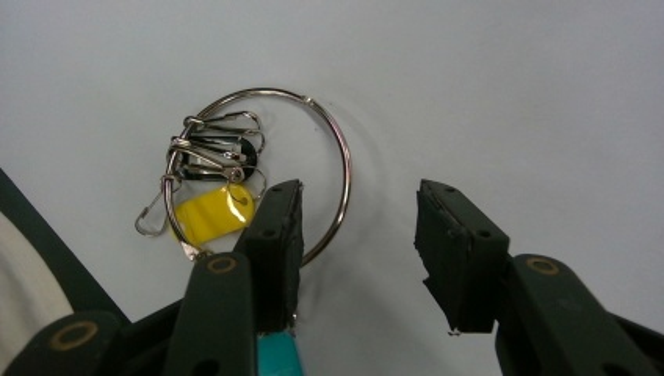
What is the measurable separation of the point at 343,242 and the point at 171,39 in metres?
0.13

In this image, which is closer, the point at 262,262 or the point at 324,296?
the point at 262,262

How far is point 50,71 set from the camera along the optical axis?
184 millimetres

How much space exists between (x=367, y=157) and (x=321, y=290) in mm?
66

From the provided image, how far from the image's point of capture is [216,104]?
0.539ft

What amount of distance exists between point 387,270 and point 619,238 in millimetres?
95

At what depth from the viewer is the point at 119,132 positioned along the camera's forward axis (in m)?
0.18

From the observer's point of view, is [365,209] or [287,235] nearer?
[287,235]

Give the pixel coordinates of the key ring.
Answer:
(274, 157)

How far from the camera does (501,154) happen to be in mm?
145

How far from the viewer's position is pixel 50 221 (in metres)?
0.19

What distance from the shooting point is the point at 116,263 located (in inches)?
7.13

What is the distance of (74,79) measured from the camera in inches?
7.15

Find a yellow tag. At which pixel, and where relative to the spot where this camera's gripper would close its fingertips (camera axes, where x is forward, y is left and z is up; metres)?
(207, 216), offset (0.052, 0.069, -0.008)

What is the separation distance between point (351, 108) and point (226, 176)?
0.219 ft

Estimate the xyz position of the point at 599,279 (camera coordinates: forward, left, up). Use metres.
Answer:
(0.140, -0.111, -0.038)

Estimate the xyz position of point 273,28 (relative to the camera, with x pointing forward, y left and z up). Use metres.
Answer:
(0.160, 0.027, 0.075)

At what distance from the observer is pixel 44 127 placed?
0.19 m
